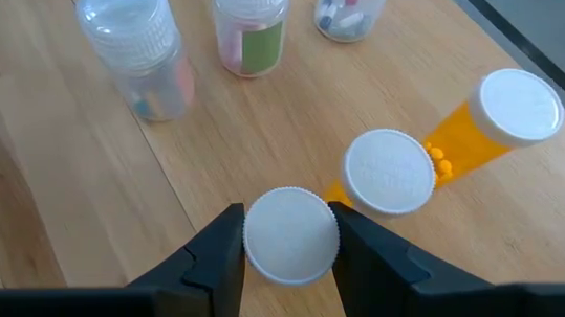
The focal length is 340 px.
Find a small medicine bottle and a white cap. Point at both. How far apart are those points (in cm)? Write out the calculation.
Small medicine bottle: at (124, 13), depth ≈ 17.9 cm
White cap: at (289, 232), depth ≈ 9.1 cm
Offset across the image ≈ 12.6 cm
Depth offset = 17.9 - 9.1 = 8.8 cm
Distance = sqrt(offset across the image^2 + depth offset^2) = sqrt(12.6^2 + 8.8^2) = 15.4 cm
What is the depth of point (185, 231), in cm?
28.3
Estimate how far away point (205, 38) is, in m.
0.35
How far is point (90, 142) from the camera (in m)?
0.31
